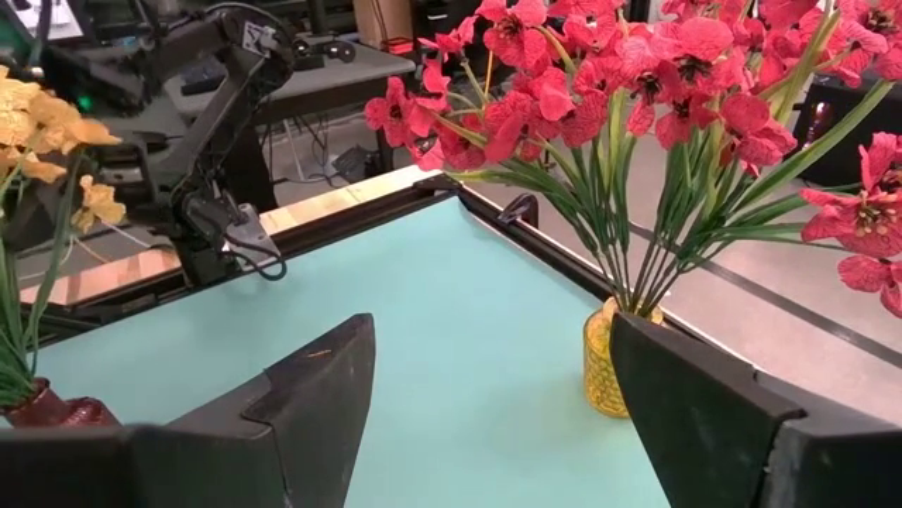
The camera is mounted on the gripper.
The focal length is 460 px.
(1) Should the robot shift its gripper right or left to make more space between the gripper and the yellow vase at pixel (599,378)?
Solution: left
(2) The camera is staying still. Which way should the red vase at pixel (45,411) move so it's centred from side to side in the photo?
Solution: right
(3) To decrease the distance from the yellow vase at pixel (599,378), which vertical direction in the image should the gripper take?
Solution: down
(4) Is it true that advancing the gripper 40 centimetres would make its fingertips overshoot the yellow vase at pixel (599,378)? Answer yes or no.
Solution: yes
